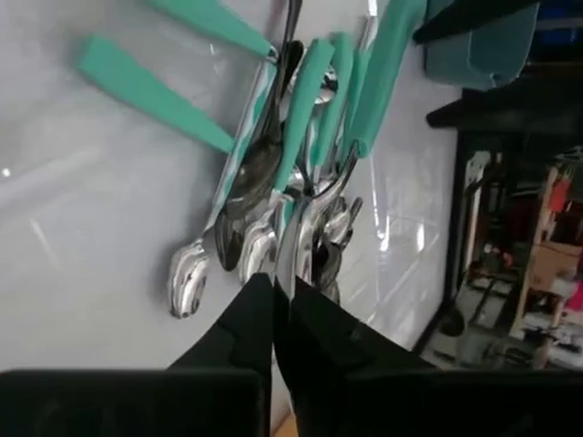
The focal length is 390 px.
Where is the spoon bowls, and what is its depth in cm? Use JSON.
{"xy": [190, 279], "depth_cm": 25.1}
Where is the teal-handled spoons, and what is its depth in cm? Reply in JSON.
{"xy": [261, 254], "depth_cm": 30.5}
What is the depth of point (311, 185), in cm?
33.4
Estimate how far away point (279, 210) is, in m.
0.317
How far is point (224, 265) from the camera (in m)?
0.268
